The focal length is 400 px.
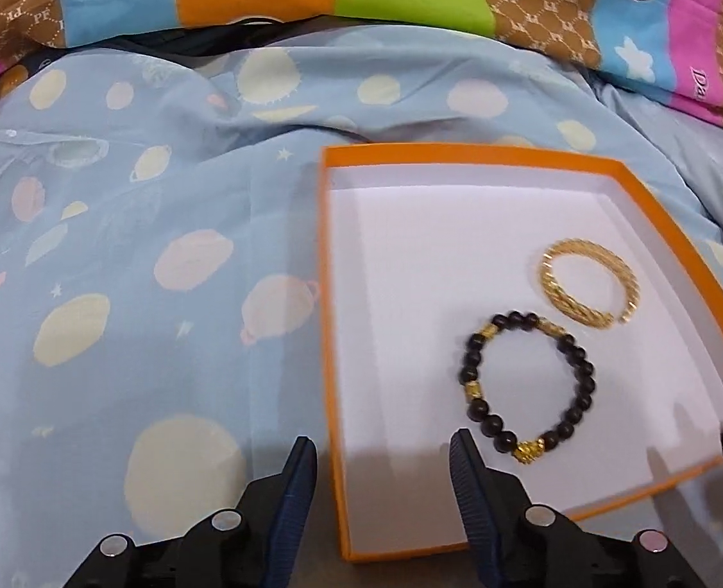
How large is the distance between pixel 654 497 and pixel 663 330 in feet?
0.31

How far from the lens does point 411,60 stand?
28.3 centimetres

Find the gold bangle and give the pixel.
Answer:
(587, 282)

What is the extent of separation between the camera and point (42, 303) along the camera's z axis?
18.5 centimetres

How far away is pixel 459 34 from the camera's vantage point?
290 mm

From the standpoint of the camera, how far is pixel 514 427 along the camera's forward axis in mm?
134

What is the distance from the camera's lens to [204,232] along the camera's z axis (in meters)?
0.21

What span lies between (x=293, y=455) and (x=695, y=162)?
41.9 cm

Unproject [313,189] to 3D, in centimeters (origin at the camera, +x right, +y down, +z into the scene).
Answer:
(-2.8, -6.2, 22.6)

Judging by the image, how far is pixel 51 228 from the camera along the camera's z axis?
239mm

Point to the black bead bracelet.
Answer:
[527, 384]

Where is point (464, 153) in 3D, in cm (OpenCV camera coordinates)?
(6.2, -8.8, 22.9)

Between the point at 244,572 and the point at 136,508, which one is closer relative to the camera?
the point at 244,572

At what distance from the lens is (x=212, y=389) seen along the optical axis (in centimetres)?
14.7

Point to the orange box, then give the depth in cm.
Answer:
[476,155], 22.9 cm

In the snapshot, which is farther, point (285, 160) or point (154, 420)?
point (285, 160)

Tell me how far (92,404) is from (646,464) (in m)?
0.24

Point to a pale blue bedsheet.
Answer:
(122, 309)

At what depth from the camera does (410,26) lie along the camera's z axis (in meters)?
0.29

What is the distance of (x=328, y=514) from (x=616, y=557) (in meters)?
0.09

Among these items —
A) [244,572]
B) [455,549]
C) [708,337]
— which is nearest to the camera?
[244,572]
